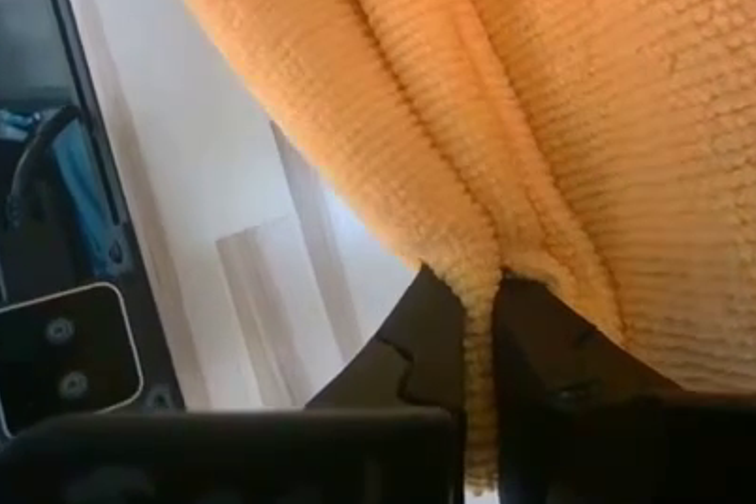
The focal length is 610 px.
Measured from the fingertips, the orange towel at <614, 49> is 1.8 inches away.
